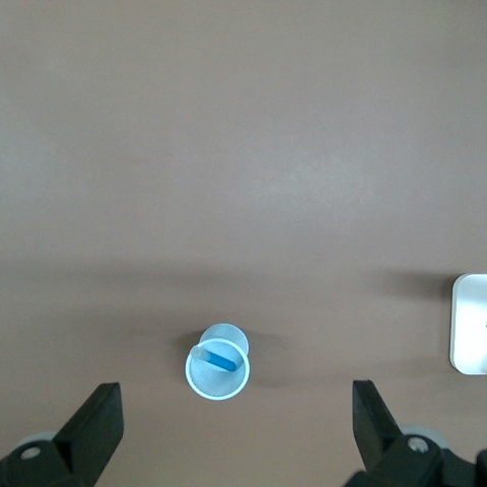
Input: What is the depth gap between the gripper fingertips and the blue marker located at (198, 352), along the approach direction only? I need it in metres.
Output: 0.39 metres more.
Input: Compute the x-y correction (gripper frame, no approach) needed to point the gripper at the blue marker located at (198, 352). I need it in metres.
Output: You'd move 0.08 metres left and 0.14 metres down.
